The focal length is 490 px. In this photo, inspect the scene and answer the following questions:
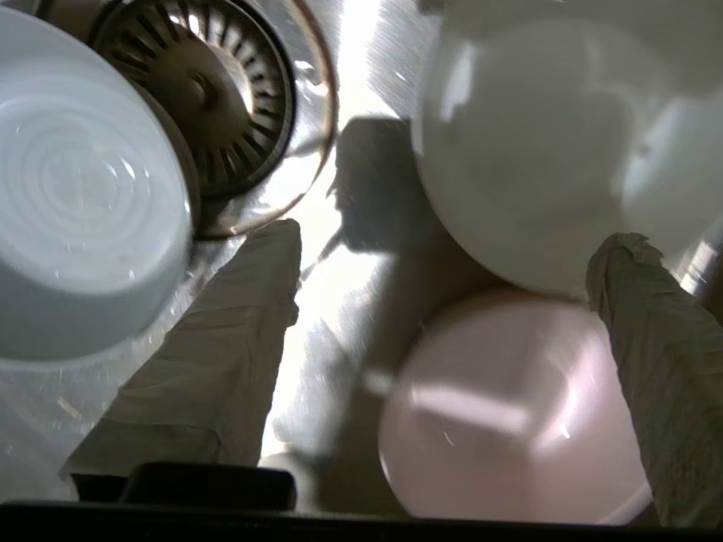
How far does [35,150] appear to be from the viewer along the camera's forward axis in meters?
0.21

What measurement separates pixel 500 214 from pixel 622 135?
6.2 centimetres

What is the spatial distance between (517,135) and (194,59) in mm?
138

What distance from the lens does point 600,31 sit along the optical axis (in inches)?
7.45

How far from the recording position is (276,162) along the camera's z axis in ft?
0.70

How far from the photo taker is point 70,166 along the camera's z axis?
209mm

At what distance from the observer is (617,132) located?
197 millimetres

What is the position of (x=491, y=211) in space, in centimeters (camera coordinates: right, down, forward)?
(5.6, -2.5, 20.4)

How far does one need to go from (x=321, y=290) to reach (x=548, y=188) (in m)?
0.12

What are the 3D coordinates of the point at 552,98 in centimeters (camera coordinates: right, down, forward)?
(8.1, -7.4, 20.0)

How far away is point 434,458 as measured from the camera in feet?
0.78

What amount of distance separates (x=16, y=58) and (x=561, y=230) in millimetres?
220

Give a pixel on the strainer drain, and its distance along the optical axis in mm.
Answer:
(208,90), 207 mm

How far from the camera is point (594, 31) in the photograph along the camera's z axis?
0.19m

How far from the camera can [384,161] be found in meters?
0.22
